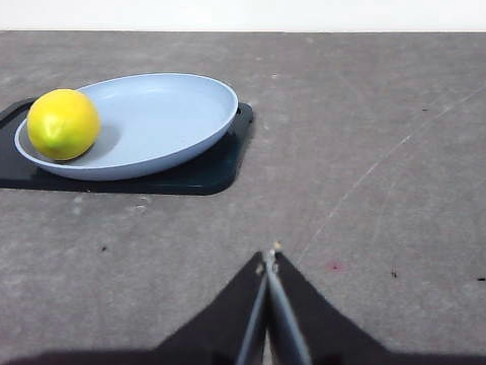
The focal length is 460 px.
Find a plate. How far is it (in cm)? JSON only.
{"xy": [162, 120], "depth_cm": 45.6}
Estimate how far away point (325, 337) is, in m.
0.084
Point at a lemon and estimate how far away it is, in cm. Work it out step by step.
Location: (63, 121)
Endpoints: (30, 140), (94, 108)
Span in the image = √((94 − 30)² + (140 − 108)²) = 72 px
Real span ≈ 5.8 cm
Depth = focal length × real span ÷ span in the image = 460 × 5.8 ÷ 72 = 37.1 cm
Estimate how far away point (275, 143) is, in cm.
43.7
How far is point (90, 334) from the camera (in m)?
0.259
